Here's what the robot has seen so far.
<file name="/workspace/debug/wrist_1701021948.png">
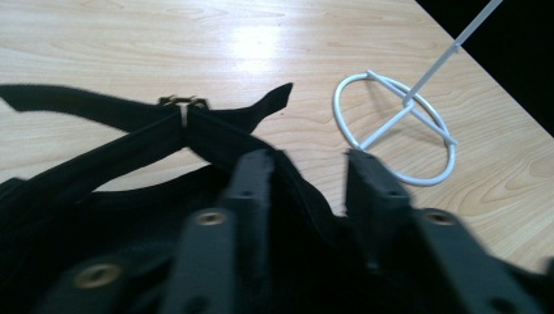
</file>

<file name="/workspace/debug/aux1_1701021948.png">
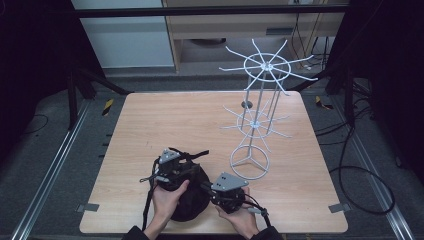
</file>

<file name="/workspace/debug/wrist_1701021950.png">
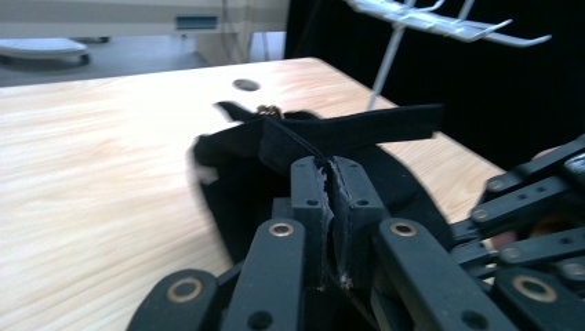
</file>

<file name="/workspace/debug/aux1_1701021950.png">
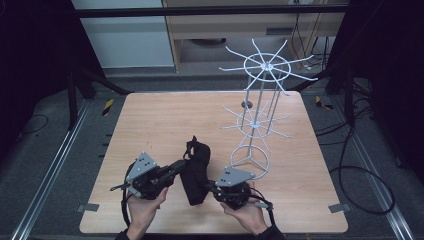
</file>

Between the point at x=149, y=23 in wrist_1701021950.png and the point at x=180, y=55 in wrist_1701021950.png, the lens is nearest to the point at x=149, y=23 in wrist_1701021950.png.
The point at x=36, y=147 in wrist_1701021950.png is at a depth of 13.0 inches.
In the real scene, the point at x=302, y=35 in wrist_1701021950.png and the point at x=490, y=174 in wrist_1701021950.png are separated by 46.5 inches, point to point.
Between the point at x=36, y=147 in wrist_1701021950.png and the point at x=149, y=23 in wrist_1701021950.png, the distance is 47.4 inches.
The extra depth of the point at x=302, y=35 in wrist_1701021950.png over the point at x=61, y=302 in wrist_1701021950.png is 47.6 inches.
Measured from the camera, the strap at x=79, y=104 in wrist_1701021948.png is 3.9 inches away.
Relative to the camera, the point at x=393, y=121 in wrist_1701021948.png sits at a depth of 9.9 inches.
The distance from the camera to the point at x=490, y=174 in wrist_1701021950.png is 18.4 inches.
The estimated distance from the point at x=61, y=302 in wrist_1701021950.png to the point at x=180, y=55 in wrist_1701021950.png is 77.1 inches.
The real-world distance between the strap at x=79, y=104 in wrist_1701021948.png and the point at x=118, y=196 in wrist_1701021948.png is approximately 2.8 inches.
